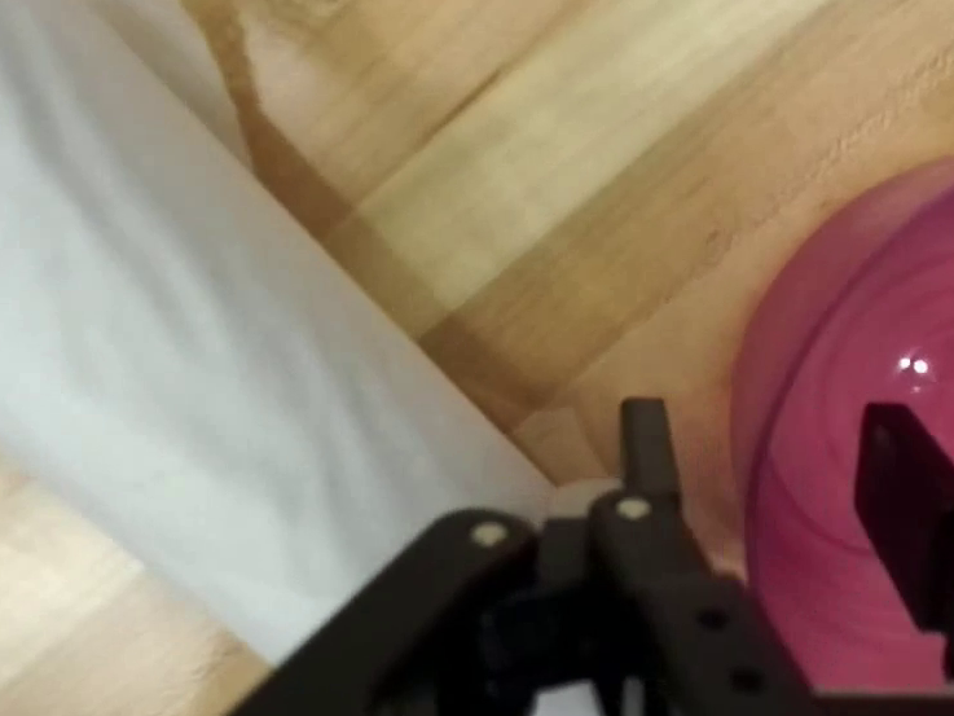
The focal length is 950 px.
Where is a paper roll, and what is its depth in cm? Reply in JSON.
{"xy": [38, 237], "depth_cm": 11.3}
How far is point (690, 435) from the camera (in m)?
0.197
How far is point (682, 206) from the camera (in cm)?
18.0
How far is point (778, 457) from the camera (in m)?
0.195
